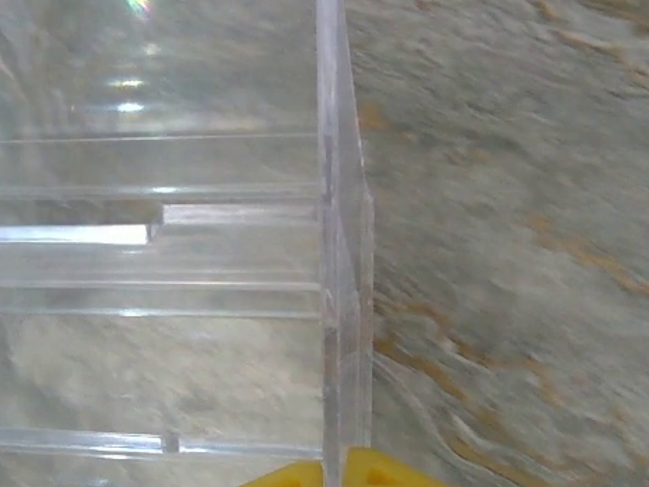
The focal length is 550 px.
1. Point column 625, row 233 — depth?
118 mm
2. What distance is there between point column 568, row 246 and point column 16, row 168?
139 mm
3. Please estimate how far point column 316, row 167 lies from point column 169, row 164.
37 mm
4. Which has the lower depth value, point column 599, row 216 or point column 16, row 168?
Point column 599, row 216
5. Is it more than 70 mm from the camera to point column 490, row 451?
Yes
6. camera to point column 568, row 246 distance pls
120 mm
